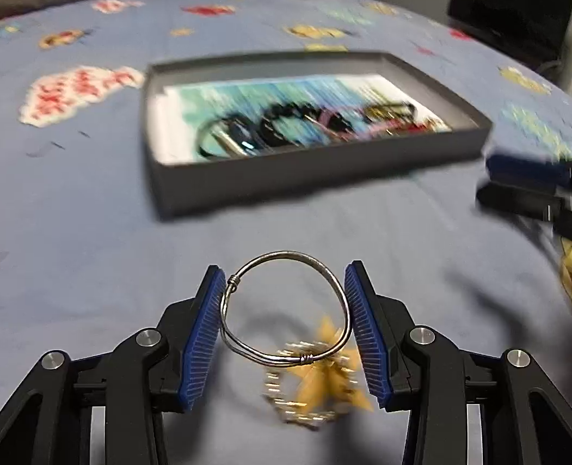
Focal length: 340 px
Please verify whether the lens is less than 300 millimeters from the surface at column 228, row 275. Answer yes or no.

Yes

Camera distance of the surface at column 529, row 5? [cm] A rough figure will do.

Around 94 centimeters

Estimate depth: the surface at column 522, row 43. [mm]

Around 1066 millimeters

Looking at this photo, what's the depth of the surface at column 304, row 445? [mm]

Around 119 millimeters

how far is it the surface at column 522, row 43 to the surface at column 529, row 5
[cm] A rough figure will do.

Around 19 centimeters

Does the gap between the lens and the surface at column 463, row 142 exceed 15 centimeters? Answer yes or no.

Yes

